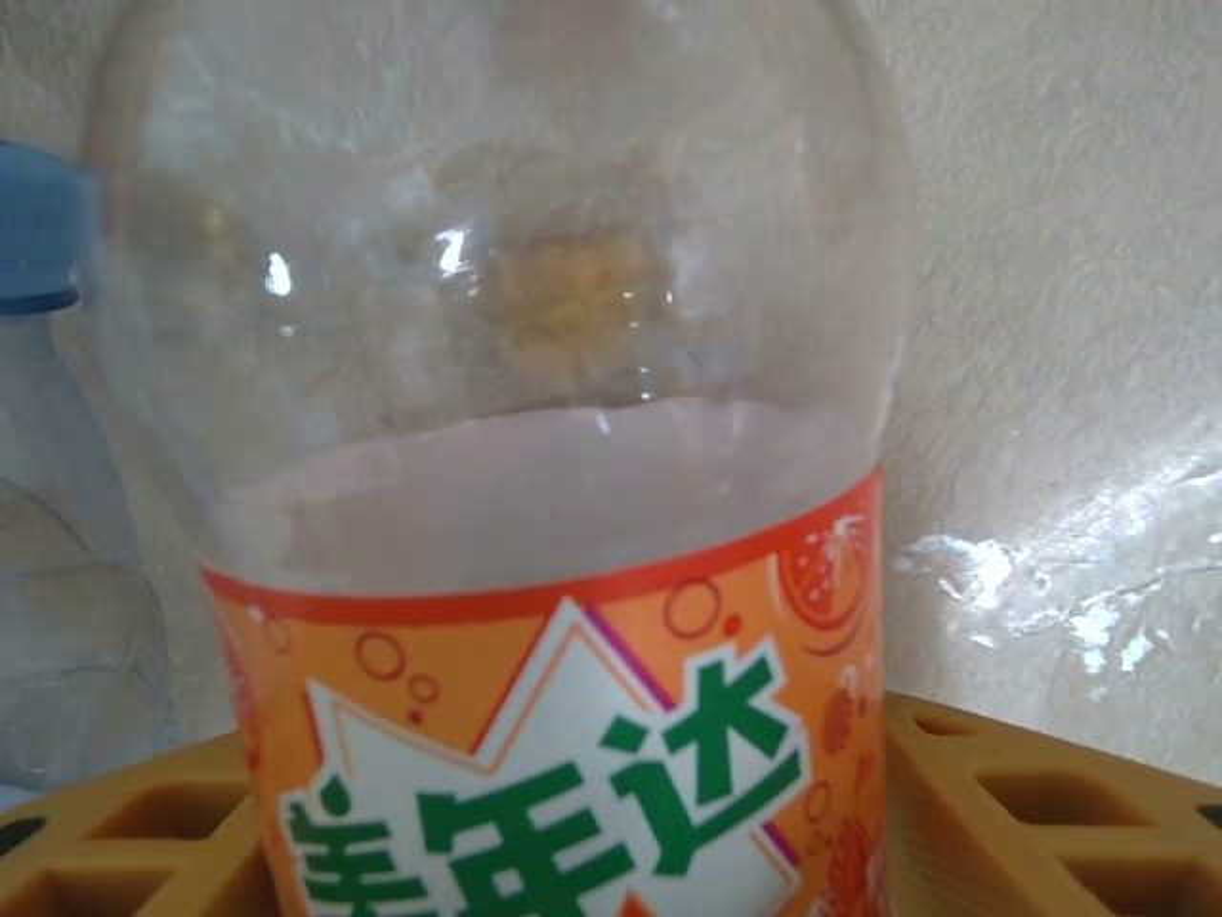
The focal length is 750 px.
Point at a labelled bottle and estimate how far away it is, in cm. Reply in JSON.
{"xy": [499, 306], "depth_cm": 9.4}
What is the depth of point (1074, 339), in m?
0.09
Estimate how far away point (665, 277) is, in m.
0.09
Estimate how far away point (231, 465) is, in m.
0.10
